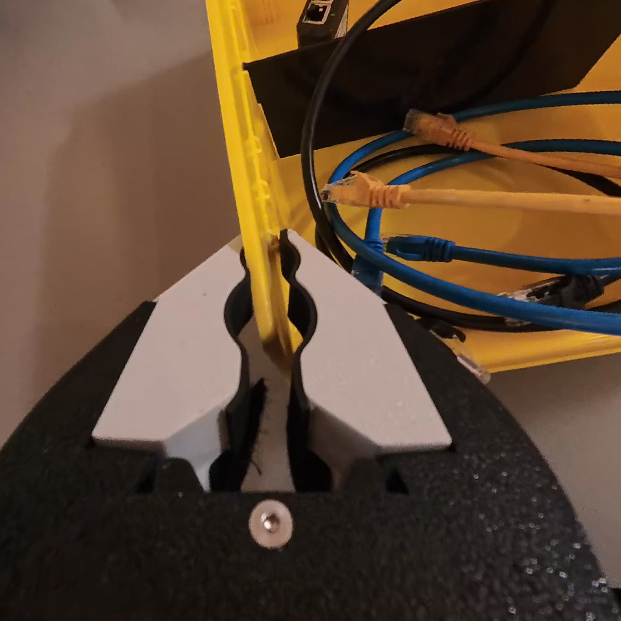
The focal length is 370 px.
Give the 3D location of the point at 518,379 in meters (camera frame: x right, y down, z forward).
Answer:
(0.100, 0.031, 0.200)

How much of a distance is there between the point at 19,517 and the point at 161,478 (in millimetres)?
20

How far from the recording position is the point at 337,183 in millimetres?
153

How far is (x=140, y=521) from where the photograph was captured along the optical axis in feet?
0.167

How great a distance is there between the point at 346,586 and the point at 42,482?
4.7cm

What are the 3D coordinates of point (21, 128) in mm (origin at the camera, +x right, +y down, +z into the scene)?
(-245, -155, 264)

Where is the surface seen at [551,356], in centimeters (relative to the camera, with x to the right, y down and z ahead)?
(8.9, 1.5, 15.5)

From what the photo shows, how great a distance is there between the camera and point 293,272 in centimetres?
11.4

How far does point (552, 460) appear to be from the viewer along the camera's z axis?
19.2 cm

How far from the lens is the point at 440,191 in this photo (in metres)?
0.136

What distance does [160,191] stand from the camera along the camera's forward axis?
9.45 inches

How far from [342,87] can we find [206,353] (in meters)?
0.170

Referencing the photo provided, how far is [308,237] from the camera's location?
8.62 inches

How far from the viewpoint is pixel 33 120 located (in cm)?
26.5

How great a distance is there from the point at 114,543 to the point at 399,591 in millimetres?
36

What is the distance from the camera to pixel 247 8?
24.4 centimetres
